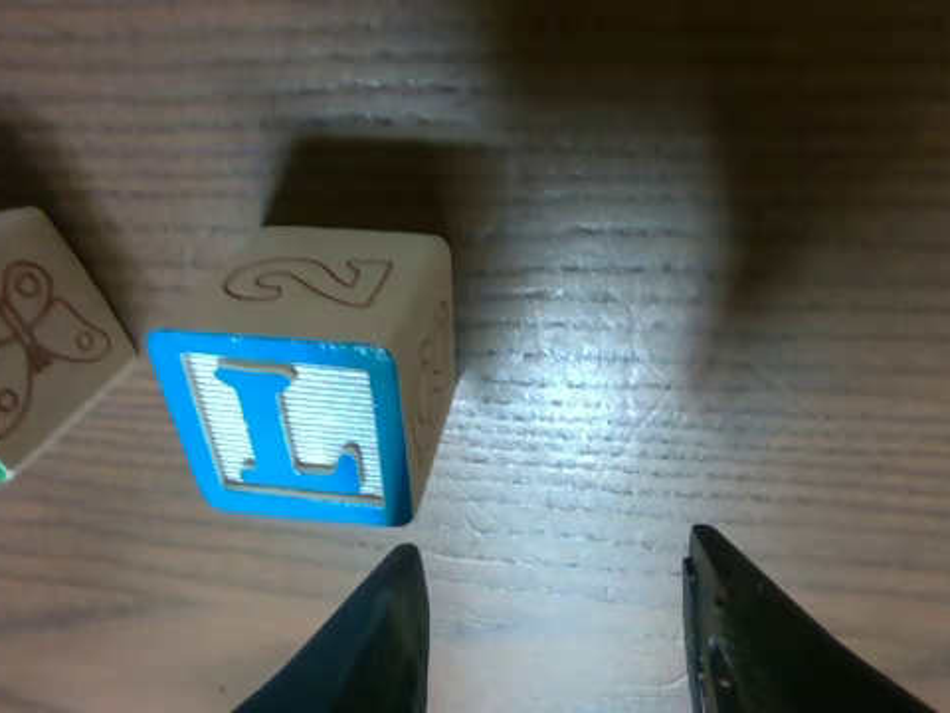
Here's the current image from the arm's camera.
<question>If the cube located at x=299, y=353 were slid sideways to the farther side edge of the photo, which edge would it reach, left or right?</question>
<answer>Right.</answer>
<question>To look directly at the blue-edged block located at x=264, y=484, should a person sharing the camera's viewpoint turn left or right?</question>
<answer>Left.</answer>
